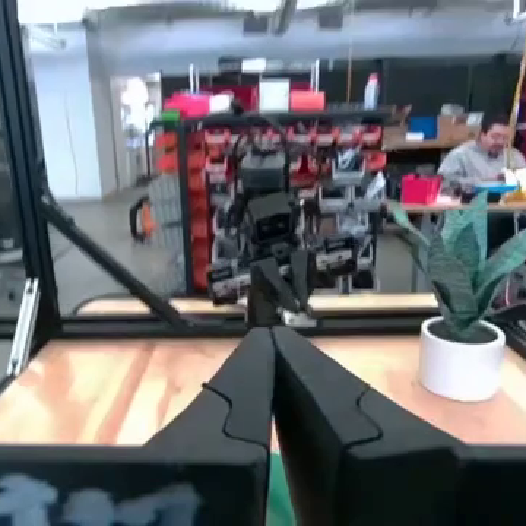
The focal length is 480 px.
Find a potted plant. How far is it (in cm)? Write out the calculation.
Location: (462, 341)
Opposite edges: (419, 377), (475, 196)
Size in pixels = sqrt((475 - 419)^2 + (377 - 196)^2) = 189 px
Physical size: about 23.4 cm
Distance = focal length * physical size / size in pixels = 480 * 23.4 / 189 = 59.4 cm
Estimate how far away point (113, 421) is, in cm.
56.6
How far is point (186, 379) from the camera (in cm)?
65.3
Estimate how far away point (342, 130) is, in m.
2.15
